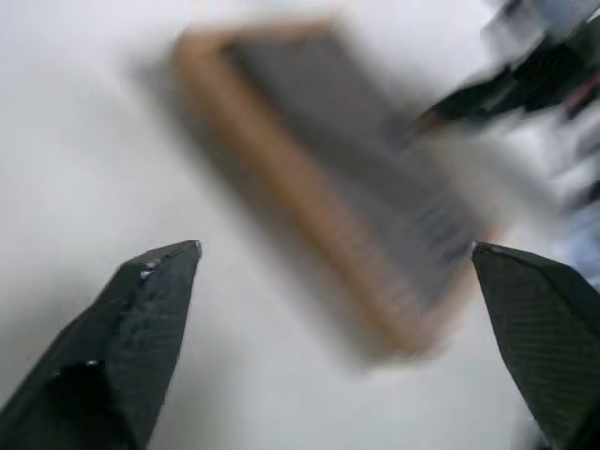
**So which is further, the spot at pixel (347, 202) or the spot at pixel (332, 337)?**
The spot at pixel (347, 202)

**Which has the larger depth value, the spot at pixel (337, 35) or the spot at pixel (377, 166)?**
The spot at pixel (337, 35)

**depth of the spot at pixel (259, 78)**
18.2cm

